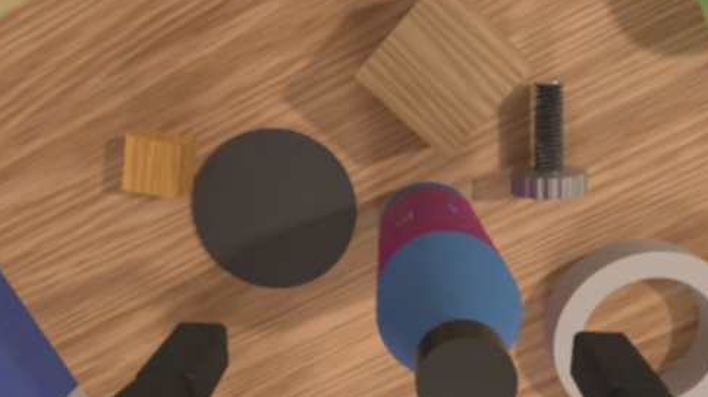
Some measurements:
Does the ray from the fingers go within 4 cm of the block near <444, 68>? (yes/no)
no

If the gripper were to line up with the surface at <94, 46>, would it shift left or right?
left

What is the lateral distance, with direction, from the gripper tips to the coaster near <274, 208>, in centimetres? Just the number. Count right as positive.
-6.9

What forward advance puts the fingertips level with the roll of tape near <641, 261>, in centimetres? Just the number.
19.7

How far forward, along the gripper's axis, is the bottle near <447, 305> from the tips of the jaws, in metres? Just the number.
0.071

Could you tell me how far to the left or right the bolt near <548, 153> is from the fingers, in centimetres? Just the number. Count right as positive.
7.5

